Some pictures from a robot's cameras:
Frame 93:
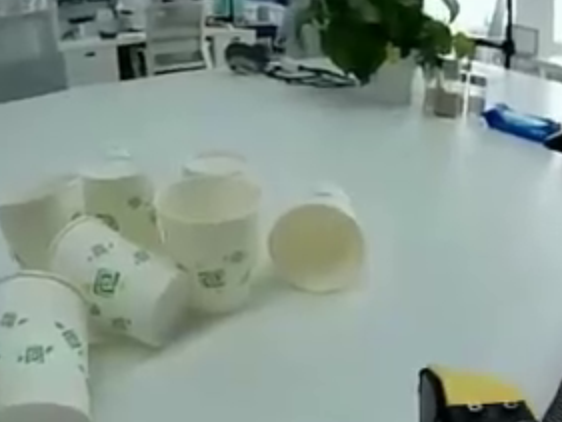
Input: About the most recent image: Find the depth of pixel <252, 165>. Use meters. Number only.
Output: 0.455
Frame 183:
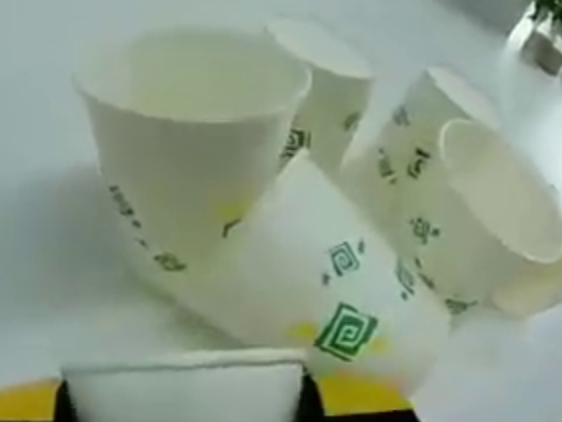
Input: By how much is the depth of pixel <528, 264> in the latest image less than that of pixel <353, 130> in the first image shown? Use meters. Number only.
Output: 0.441
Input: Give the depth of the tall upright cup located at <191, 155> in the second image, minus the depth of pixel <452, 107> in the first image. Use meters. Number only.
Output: -0.623
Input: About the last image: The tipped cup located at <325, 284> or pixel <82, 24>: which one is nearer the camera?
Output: tipped cup located at <325, 284>
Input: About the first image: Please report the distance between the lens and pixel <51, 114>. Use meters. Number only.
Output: 0.669
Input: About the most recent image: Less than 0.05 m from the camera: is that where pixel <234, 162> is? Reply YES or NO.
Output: NO
